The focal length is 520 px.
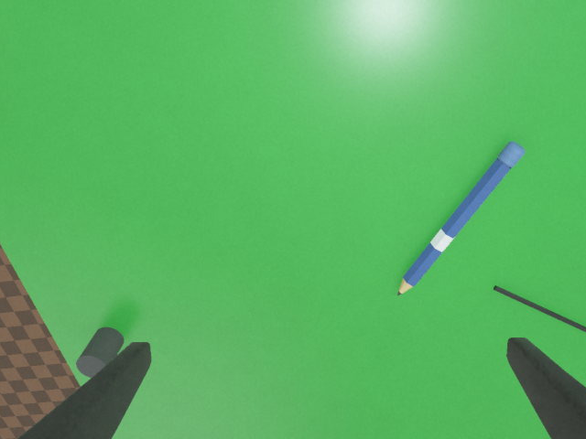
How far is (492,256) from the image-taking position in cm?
25.9

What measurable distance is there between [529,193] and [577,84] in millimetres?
53

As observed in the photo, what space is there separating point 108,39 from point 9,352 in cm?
173.9

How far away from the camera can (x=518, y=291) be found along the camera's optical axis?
0.877ft

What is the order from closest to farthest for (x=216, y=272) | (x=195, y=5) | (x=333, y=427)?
1. (x=195, y=5)
2. (x=216, y=272)
3. (x=333, y=427)

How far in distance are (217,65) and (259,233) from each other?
8.6cm

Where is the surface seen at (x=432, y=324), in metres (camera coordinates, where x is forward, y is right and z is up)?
(0.285, 0.078, -0.059)

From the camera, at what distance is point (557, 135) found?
0.225 metres

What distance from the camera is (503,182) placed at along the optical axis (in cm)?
23.9

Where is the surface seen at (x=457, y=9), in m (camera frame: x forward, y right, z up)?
(0.205, 0.067, 0.085)

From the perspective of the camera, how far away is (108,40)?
0.230m

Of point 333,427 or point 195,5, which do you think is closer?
point 195,5

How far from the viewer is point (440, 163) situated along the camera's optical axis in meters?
0.238

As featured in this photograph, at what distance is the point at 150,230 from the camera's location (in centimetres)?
27.6

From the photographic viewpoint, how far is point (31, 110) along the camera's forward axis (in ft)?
0.823

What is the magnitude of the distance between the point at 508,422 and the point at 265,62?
0.857 feet

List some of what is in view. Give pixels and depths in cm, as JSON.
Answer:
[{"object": "pencil", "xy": [462, 214], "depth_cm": 24.1}, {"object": "cap", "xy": [100, 351], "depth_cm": 29.7}]

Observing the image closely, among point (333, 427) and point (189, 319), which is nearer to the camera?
point (189, 319)
